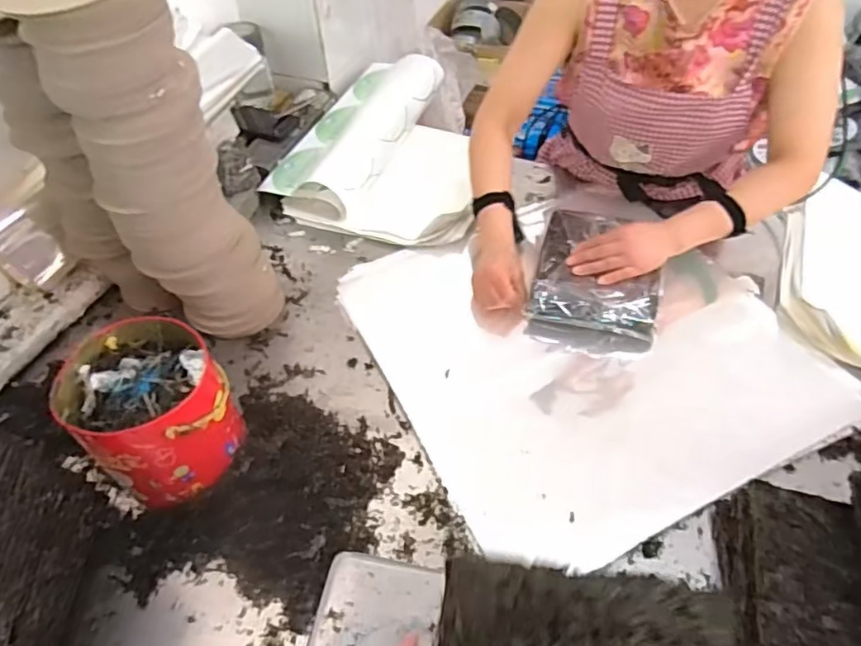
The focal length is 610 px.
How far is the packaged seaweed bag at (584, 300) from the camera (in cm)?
94.3
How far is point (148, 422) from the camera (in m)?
0.665
